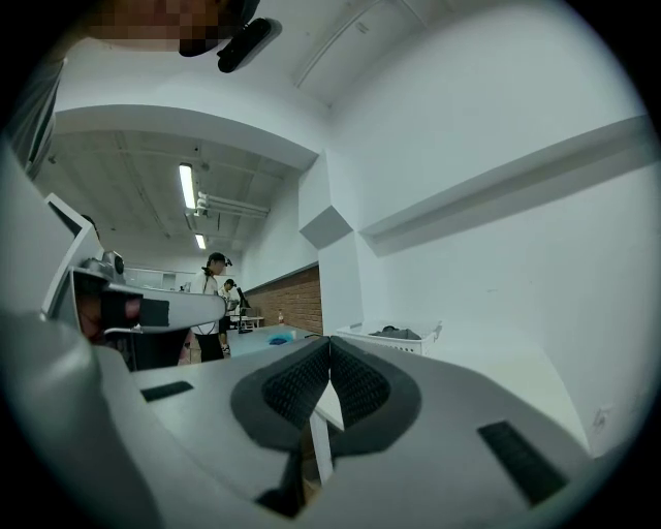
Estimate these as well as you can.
Give a pixel on the basket, and its distance along the optical axis in cm.

column 388, row 340, 39 centimetres

From this vantage point, how far off is point column 334, row 126 in cm? Roughly is fine.

120 centimetres.

Distance, point column 228, row 194 to point column 261, row 217 in cm? Roughly is fine.

82 centimetres.

